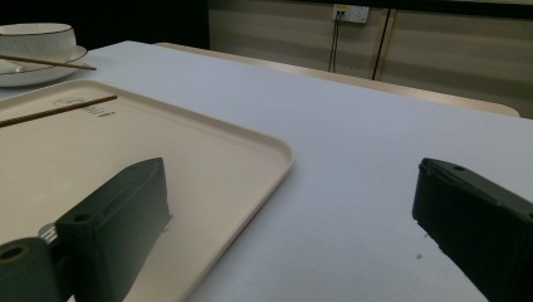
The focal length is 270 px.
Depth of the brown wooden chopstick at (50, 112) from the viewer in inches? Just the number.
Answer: 13.4
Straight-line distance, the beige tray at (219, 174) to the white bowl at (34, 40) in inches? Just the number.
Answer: 15.2
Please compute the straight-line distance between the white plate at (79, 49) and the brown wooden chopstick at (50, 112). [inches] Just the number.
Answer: 8.0
